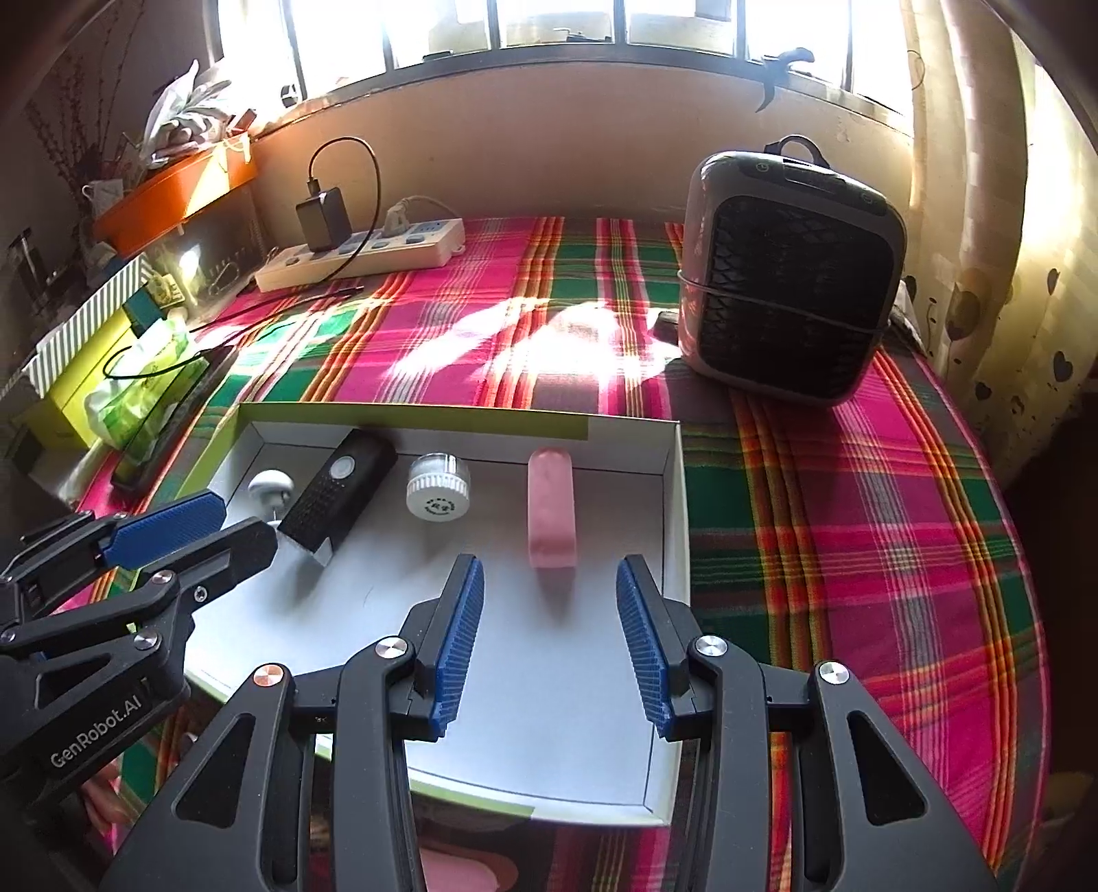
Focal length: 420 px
> Held up as a printed transparency and seen from its reverse side, which side of the white round cap at <438, 486> would the white mushroom-shaped knob be on, right or left?
Right.
> Sliding the white round cap at <438, 486> straight sideways in the image until it meets the white mushroom-shaped knob, which direction would it travel: left or right?
Left.
